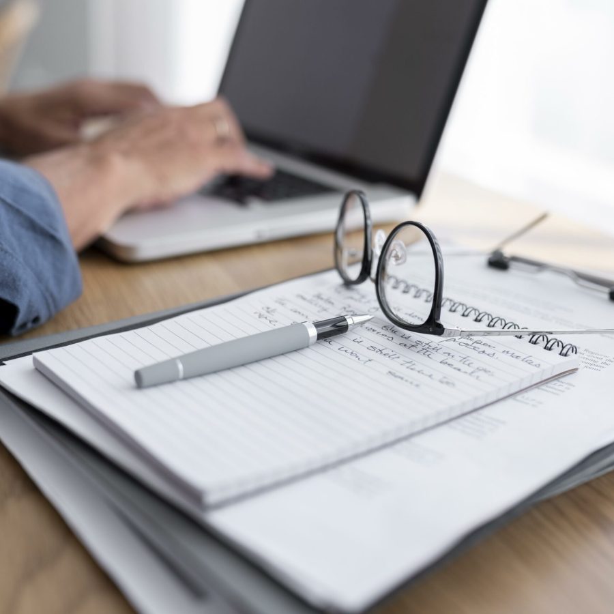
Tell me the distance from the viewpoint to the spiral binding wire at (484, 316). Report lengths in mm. 497 mm
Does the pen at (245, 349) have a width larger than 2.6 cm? no
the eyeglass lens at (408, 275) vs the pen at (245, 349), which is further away the eyeglass lens
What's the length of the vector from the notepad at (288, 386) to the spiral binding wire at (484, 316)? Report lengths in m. 0.114 m
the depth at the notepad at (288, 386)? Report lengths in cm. 42.9 cm
